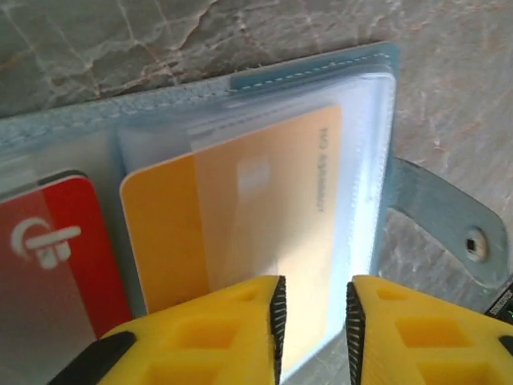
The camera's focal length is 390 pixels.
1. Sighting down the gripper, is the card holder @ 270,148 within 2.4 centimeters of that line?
Nope
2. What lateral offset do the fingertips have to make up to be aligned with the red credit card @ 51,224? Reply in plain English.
Relative to the jaws, the side-to-side position of the red credit card @ 51,224 is 4.3 centimeters to the left.
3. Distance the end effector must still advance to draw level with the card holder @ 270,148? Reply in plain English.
In the pointing direction, the distance still to close between the jaws and the card holder @ 270,148 is 0.7 centimeters.
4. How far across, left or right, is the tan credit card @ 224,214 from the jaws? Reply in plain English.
Centering the tool tip on the tan credit card @ 224,214 calls for a sideways translation of 1.9 centimeters to the left.
